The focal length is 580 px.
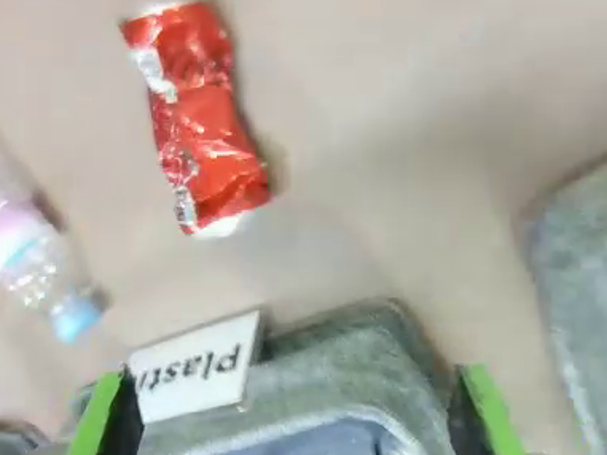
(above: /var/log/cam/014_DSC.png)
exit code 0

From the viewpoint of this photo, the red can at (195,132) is 296 millimeters away.
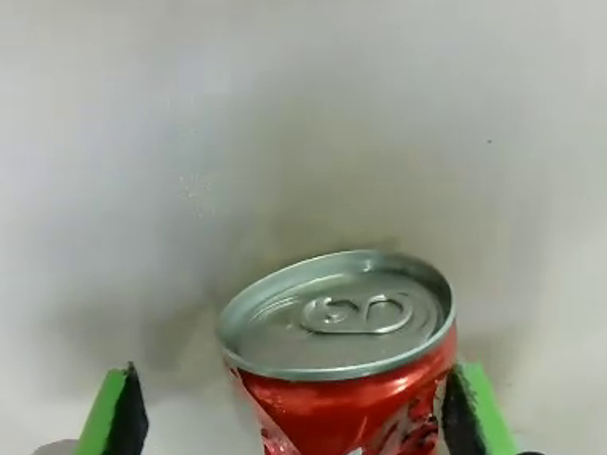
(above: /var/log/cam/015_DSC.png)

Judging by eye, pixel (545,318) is 155 millimeters from the camera.
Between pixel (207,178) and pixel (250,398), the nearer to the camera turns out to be pixel (250,398).
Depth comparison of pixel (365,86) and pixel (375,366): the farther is pixel (365,86).
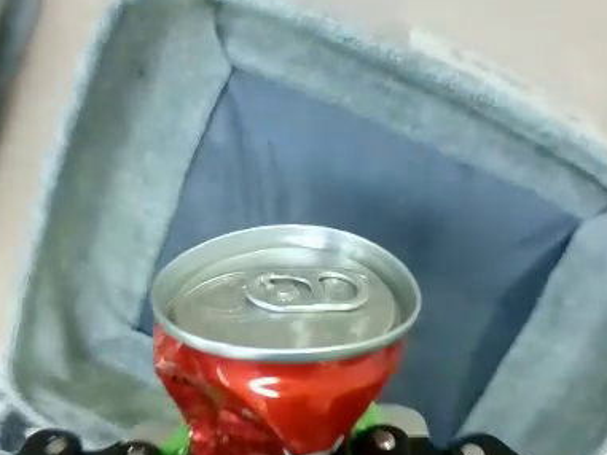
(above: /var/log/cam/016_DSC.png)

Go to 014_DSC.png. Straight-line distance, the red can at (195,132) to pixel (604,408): 293 millimeters.
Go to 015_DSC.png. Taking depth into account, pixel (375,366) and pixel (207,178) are 62 millimeters apart.
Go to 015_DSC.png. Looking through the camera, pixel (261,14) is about 126 millimeters away.
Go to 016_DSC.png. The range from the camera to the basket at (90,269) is 298 millimeters.
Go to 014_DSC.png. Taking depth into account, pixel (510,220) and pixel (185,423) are 213 millimeters apart.
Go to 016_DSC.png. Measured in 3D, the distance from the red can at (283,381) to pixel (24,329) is 194 millimeters.
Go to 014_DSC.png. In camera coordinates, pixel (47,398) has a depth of 446 millimeters.
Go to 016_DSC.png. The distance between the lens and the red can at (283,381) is 103 millimeters.
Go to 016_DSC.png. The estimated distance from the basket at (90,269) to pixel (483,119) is 220 millimeters.
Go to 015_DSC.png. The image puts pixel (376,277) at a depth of 138 millimeters.
